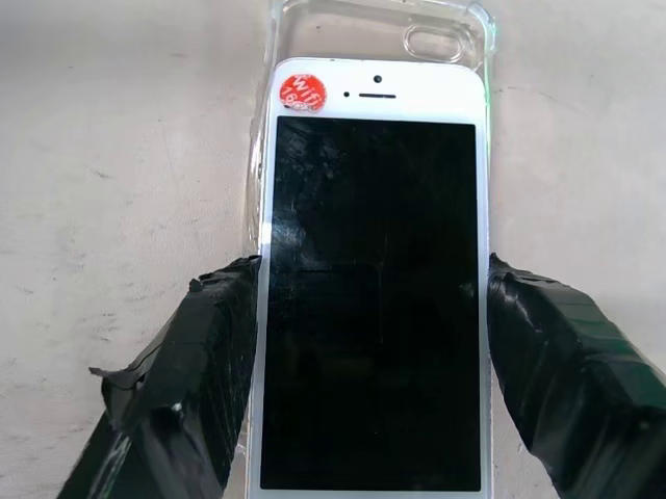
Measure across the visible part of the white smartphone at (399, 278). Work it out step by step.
Actual span ≈ 5.4 cm
Edges: (260, 278), (486, 278)
Apparent span = 486 − 260 = 226 px
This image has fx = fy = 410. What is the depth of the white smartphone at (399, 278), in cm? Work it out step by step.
Depth = focal length × actual span ÷ apparent span = 410 × 5.4 ÷ 226 = 9.8 cm
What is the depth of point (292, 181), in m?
0.101
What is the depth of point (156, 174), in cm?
11.1
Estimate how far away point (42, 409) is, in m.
0.103
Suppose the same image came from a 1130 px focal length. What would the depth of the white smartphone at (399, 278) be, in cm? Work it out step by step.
Depth = focal length × actual span ÷ apparent span = 1130 × 5.4 ÷ 226 = 27.0 cm
